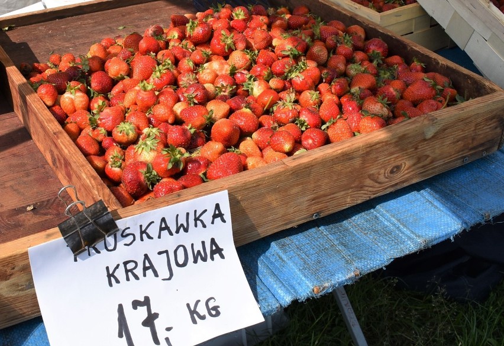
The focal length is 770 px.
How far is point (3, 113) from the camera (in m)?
1.05
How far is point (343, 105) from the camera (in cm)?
97.5
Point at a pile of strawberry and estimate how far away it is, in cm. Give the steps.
Location: (227, 96)
Endpoints: (52, 111), (443, 76)
Apparent size = √((443 − 52)² + (111 − 76)²) = 393 px
Physical size ≈ 50.8 cm
Depth = focal length × physical size / apparent size = 770 × 50.8 / 393 = 99.5 cm
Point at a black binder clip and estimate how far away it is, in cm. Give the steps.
Location: (85, 223)
Endpoints: (59, 191), (100, 241)
Apparent size = √((100 − 59)² + (241 − 191)²) = 65 px
Physical size ≈ 6.0 cm
Depth = focal length × physical size / apparent size = 770 × 6.0 / 65 = 71.1 cm
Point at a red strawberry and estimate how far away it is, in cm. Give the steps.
Location: (225, 166)
Endpoints: (206, 175), (241, 159)
Apparent size = √((241 − 206)² + (175 − 159)²) = 38 px
Physical size ≈ 4.2 cm
Depth = focal length × physical size / apparent size = 770 × 4.2 / 38 = 85.1 cm
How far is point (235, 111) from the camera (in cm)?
97.0
